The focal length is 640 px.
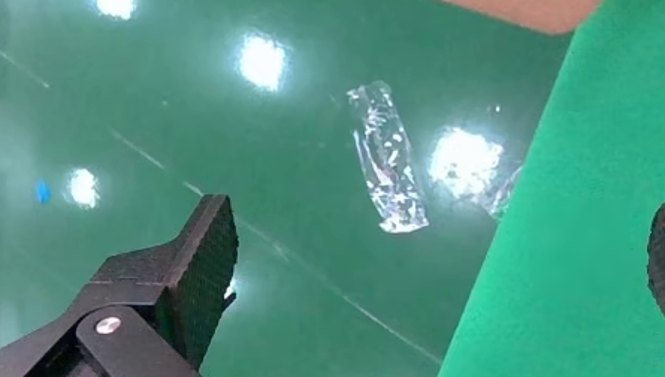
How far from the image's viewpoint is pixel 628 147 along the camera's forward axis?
230 millimetres

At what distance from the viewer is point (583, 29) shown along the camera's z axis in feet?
0.763

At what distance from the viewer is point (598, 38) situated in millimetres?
232

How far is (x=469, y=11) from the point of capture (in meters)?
0.264
